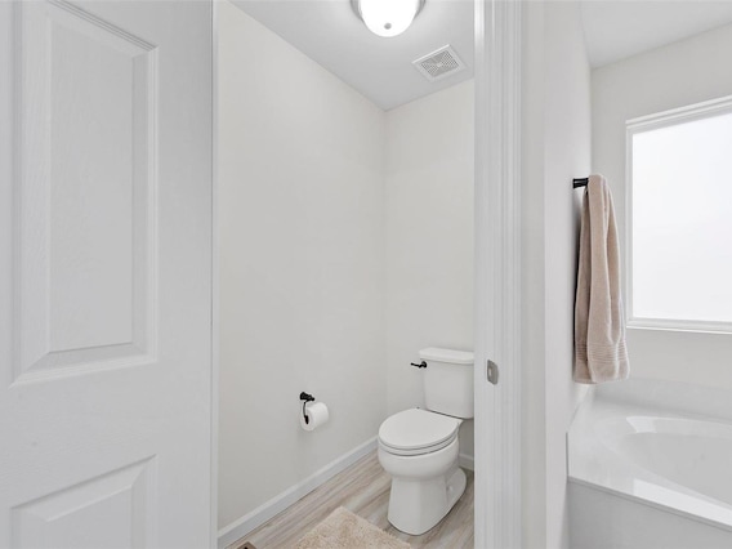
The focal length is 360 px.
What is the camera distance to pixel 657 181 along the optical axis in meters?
2.08

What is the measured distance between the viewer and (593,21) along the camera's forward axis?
1812 millimetres

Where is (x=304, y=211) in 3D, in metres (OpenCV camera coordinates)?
(-0.35, -0.36, 2.07)

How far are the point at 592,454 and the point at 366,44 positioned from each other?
2.29 metres

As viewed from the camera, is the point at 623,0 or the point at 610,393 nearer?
the point at 623,0

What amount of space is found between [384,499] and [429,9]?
2479mm

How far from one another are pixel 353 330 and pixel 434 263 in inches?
27.7

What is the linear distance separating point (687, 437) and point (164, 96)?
252 centimetres

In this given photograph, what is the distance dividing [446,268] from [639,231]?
3.74 feet

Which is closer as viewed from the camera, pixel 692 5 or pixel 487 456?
pixel 487 456

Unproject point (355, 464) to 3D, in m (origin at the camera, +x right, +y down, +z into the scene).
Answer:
(-0.07, 1.21, 2.31)

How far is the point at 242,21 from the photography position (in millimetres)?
1736

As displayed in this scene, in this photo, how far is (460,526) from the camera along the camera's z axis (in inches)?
68.0

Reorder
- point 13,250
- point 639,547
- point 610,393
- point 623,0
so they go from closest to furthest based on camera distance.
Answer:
point 13,250, point 639,547, point 623,0, point 610,393

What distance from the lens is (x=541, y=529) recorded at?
1.03 metres

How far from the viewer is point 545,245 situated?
1023mm

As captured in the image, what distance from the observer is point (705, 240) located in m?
1.96

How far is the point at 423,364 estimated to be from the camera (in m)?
2.31

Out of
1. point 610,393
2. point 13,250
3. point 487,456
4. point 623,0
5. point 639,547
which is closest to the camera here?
point 13,250

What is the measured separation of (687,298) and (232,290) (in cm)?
243

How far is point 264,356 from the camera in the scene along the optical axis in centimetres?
182

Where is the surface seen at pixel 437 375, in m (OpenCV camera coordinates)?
(0.44, 0.62, 2.20)
